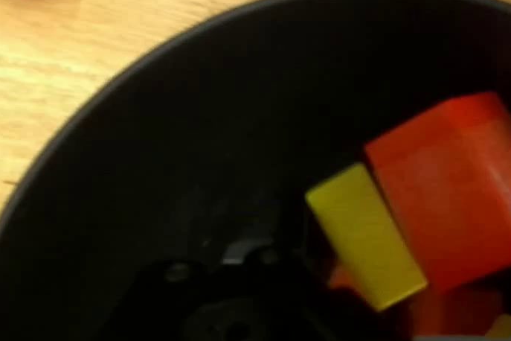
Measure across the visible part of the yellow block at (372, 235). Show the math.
Real span ≈ 1.8 cm
Edges: (336, 254), (395, 223)
Span in pixels = √((395 - 336)² + (254 - 223)²) = 67 px
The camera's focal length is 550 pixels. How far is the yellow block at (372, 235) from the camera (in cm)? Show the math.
Depth = focal length × real span / span in pixels = 550 × 1.8 / 67 = 14.8 cm
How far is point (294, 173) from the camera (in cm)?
16.8
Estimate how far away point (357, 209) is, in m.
0.144
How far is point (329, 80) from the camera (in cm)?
14.1
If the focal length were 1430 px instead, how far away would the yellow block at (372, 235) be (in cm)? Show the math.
Depth = focal length × real span / span in pixels = 1430 × 1.8 / 67 = 38.4 cm
